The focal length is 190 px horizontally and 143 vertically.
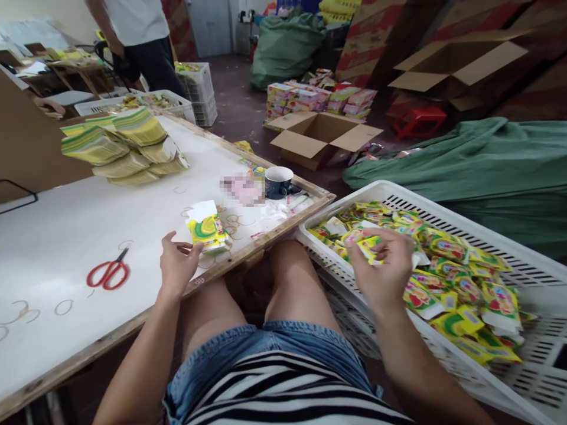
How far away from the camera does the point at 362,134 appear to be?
148.9 cm

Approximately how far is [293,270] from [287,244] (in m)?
0.118

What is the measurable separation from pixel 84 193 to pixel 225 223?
475 mm

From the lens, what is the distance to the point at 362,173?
139.7cm

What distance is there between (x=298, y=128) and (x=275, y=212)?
53.96 inches

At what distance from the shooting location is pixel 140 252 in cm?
39.1

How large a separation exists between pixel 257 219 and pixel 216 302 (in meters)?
0.286

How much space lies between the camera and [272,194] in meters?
0.538

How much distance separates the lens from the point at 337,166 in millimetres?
1744

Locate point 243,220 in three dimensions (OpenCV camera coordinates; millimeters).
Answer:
(-106, 29, 490)

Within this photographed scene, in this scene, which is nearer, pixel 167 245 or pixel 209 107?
pixel 167 245

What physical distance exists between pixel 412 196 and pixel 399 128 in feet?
6.077

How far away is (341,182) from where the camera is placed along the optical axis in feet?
5.498

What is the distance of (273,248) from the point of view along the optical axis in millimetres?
592

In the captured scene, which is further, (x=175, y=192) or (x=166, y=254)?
(x=175, y=192)

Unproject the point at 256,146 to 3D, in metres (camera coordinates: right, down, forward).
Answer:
(-0.253, -0.789, 1.704)

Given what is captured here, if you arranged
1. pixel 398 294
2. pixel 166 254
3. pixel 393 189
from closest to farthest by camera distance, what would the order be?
pixel 398 294 → pixel 166 254 → pixel 393 189

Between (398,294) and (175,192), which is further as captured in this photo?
(175,192)

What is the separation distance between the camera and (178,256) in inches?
11.99

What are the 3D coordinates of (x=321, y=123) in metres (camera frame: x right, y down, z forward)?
(0.307, -1.007, 1.747)

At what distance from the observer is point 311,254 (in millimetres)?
601

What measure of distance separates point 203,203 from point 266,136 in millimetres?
1700

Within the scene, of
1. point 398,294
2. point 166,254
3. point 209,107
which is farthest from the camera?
point 209,107
